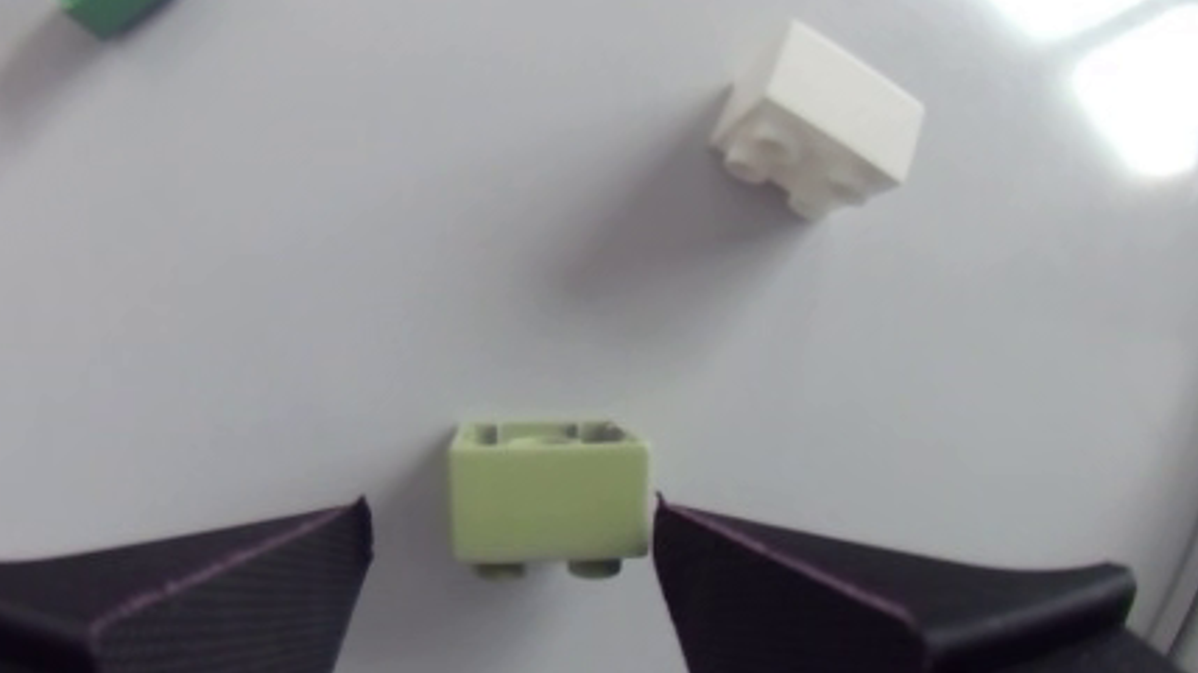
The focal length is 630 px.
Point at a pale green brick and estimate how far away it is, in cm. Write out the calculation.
Location: (551, 490)
Opposite edges: (448, 499), (654, 499)
Size in the image = 654 - 448 = 206 px
Real size ~ 3.2 cm
Distance = focal length * real size / size in the image = 630 * 3.2 / 206 = 9.8 cm
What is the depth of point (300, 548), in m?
0.079
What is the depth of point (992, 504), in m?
0.130
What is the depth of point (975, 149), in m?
0.128
